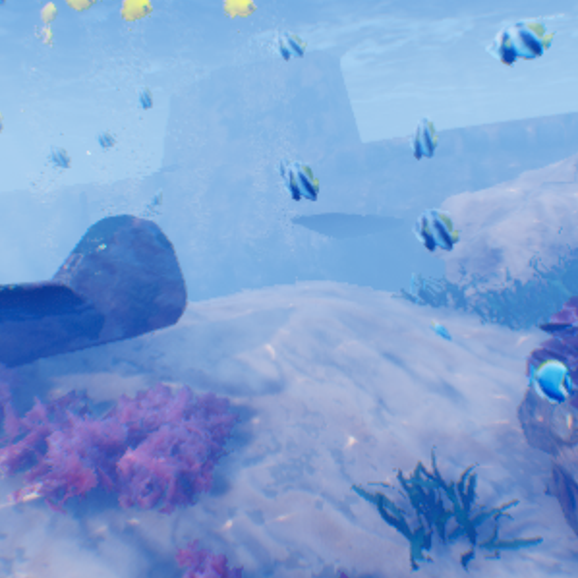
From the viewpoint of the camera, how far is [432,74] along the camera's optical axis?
143 ft

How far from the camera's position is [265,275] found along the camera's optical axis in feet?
83.6

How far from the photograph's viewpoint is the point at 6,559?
23.7 ft

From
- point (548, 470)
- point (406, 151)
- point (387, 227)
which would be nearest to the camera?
point (548, 470)

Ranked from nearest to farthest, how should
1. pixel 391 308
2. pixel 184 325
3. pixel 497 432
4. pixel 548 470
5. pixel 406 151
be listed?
pixel 548 470, pixel 497 432, pixel 184 325, pixel 391 308, pixel 406 151

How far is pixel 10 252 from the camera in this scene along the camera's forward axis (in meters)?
31.0

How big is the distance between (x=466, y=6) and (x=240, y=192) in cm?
1379

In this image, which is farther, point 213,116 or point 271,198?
point 213,116

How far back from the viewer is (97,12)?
24.9 metres

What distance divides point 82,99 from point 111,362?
39031mm

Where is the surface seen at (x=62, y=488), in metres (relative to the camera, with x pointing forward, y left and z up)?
(8.01, 2.69, -2.32)

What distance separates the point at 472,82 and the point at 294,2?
2808 centimetres

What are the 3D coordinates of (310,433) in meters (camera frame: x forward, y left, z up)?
(9.60, -0.35, -2.10)

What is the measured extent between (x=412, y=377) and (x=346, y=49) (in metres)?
27.8

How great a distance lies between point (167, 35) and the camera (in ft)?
95.0

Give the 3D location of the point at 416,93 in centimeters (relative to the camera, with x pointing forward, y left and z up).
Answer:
(5246, -1136, 1745)

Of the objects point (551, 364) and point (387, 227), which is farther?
point (387, 227)

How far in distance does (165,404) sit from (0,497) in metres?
2.26

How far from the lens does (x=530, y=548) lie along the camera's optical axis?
7903mm

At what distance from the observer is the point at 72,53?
3109cm

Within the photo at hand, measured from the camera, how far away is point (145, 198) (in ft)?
93.7

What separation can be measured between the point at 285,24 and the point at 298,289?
60.3 ft

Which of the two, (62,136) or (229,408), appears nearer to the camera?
(229,408)
